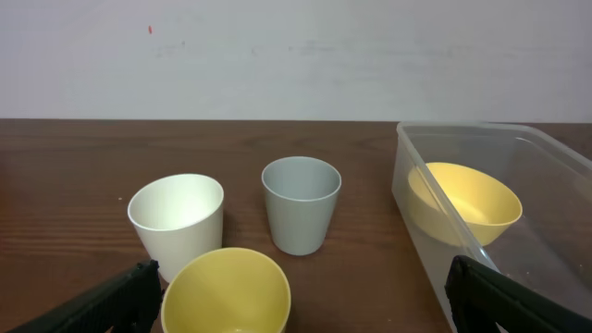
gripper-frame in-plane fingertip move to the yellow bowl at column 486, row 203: right 8.8 inches, down 4.8 inches
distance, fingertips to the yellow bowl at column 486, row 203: 13.6 inches
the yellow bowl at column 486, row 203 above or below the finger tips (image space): above
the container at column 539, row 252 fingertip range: 14.3 inches
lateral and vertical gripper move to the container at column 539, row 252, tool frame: right 10.6 inches, down 6.2 inches
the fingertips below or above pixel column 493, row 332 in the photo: above
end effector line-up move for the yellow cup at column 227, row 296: left 2.1 inches, down 4.5 inches
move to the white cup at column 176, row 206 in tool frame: left 4.7 inches, down 3.6 inches, forward 6.9 inches
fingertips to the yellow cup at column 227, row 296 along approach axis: 3.5 inches
